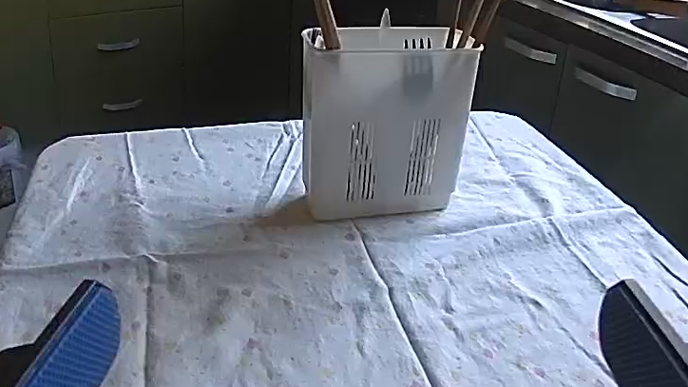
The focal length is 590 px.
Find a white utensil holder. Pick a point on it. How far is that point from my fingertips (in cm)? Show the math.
Where the fingertips would meet: pixel (356, 278), depth: about 13.1 cm
White utensil holder: pixel (387, 101), depth: about 46.9 cm
Ahead = object depth - fingertip depth = 46.9 - 13.1 = 33.8 cm
Right of the fingertips: about 2.4 cm
Down from the fingertips: about -5.5 cm
Straight-line distance = sqrt(ahead^2 + right^2 + down^2) = sqrt(33.8^2 + 2.4^2 + (-5.5)^2) = 34.3 cm
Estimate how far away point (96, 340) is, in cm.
10.1
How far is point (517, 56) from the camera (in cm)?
108.2
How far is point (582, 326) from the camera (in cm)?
39.5
